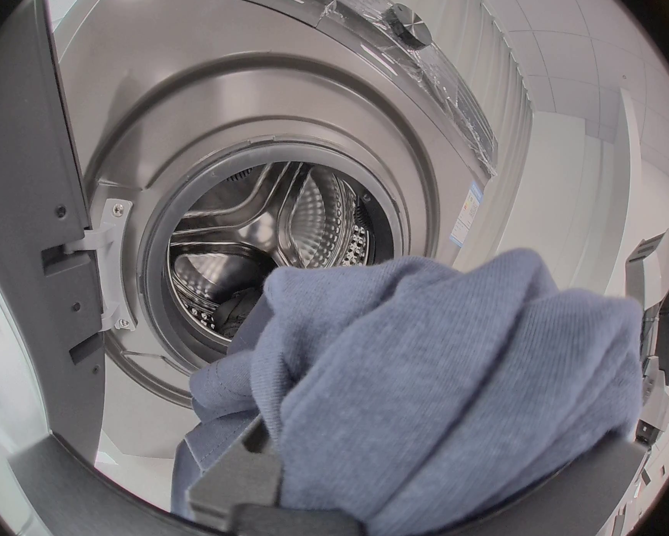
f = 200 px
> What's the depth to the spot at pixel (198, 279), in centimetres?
It's about 42.1 cm away.
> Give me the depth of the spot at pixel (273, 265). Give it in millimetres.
I'd say 509 mm.
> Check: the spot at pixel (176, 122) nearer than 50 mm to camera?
No
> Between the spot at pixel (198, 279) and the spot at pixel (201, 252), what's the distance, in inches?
Roughly 2.7 in in a straight line.
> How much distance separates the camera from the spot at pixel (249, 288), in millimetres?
468 mm from the camera.
